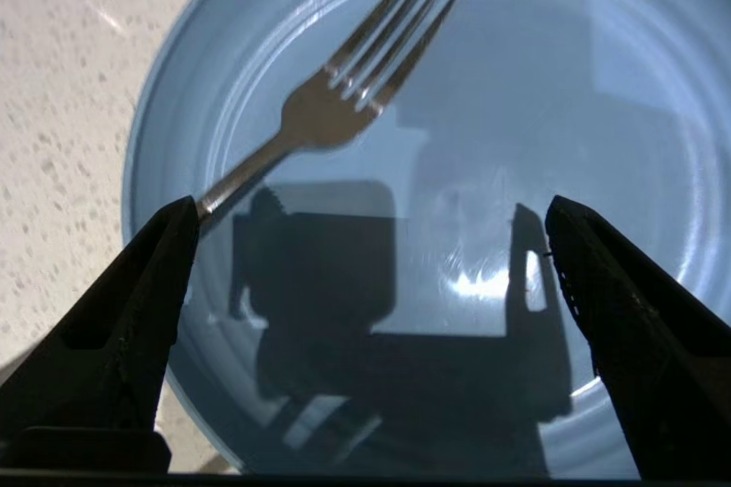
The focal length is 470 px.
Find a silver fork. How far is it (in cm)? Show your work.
Position in the image: (324, 121)
Edges: (303, 84), (357, 134)
Size in the image = √((357 - 303)² + (134 - 84)²) = 74 px
True size ≈ 2.5 cm
Distance = focal length × true size / size in the image = 470 × 2.5 / 74 = 15.9 cm
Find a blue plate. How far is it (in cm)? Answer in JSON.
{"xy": [379, 356], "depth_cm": 14.7}
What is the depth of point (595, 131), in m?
0.136
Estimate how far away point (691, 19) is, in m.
0.127
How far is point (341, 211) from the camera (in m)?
0.152
